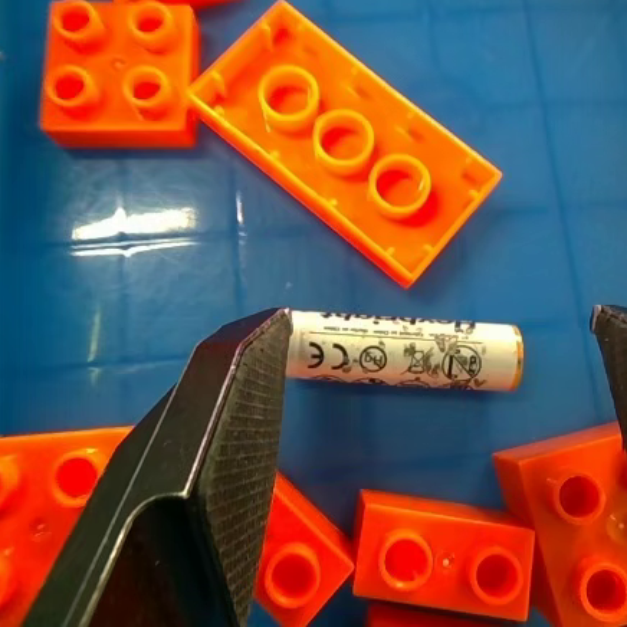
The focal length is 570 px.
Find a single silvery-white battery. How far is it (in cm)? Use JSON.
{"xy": [406, 354], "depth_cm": 11.3}
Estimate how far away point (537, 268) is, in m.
0.13
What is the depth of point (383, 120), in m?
0.12
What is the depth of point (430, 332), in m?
0.11
